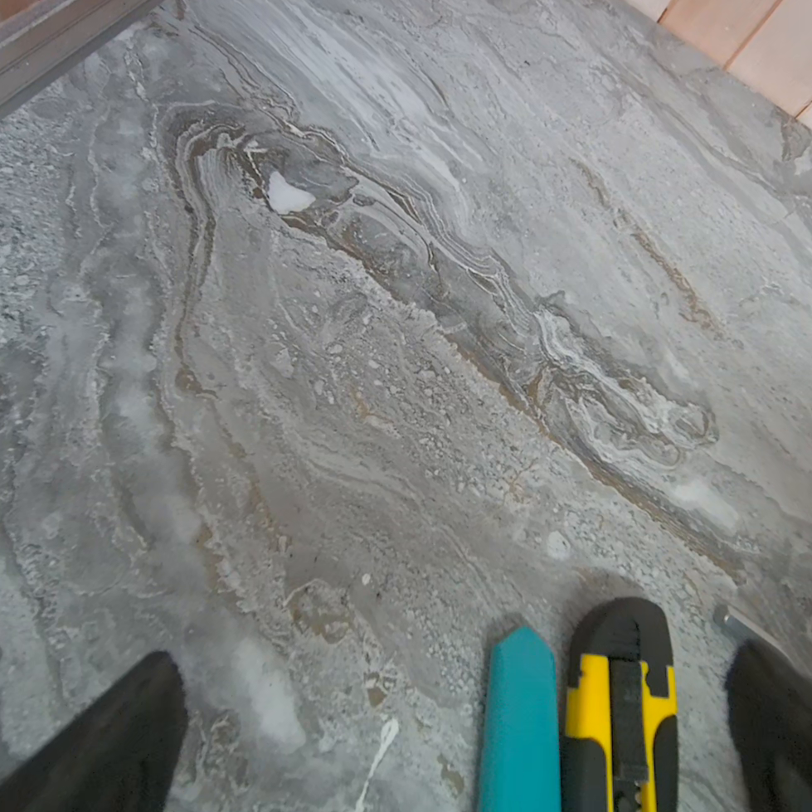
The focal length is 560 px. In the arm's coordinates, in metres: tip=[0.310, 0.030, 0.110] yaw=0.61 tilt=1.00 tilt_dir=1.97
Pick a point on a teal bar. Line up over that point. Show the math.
Teal bar: pixel (522, 804)
Going straight down, the gripper lands at: (346, 683)
Error right in the picture ≈ 0.055 m
Error up in the picture ≈ -0.031 m
Picture right, in the arm's axes = (cos(yaw), sin(yaw)) = (cos(0.61), sin(0.61)) = (0.820, 0.573)
Picture up, in the arm's axes = (-sin(yaw), cos(yaw)) = (-0.573, 0.820)
Move = error right × picture right + error up × picture up = 0.055 × (0.820, 0.573) + (-0.031) × (-0.573, 0.820) = (0.063, 0.006) m
New position = tip + move = (0.310, 0.030) + (0.063, 0.006) = (0.373, 0.036) m
Distance to move = √(0.063² + 0.006²) = 0.063 m
Already lined up (within 0.02 m)? 0.063 ≥ 0.02, so no
